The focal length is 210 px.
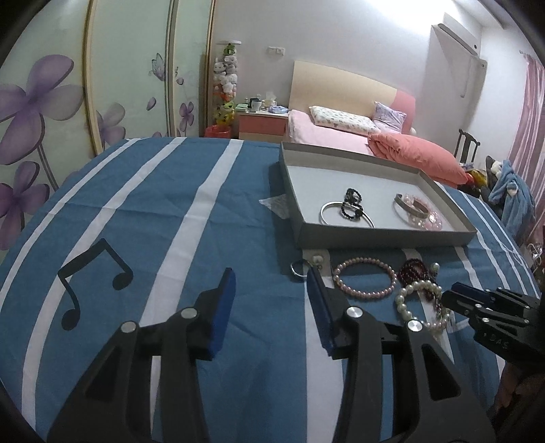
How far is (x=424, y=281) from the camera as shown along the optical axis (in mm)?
175

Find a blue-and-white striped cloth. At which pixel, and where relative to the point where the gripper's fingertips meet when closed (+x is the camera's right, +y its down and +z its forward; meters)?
(143, 204), offset (-0.164, -0.058, 0.099)

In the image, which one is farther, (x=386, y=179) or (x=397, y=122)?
(x=397, y=122)

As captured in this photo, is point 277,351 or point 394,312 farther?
point 394,312

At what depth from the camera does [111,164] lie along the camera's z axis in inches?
11.97

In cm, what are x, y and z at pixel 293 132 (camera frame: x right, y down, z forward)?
(16.4, -71.5, 154.8)

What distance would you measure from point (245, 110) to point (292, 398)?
2.027 metres

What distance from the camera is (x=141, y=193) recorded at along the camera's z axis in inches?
9.65

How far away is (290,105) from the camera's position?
1.906m

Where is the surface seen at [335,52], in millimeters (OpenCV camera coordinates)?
(652, -1747, 1555)

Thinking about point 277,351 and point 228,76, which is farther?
point 228,76

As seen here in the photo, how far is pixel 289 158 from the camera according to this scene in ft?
1.129

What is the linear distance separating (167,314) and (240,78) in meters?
2.276

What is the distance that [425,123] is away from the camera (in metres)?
1.916

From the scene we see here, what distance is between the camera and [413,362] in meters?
0.045

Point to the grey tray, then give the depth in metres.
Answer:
(374,236), 0.200 metres

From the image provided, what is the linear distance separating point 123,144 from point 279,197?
1.332 feet

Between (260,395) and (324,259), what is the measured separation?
0.134 m

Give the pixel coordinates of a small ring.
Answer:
(299, 269)

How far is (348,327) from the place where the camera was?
2.75 inches
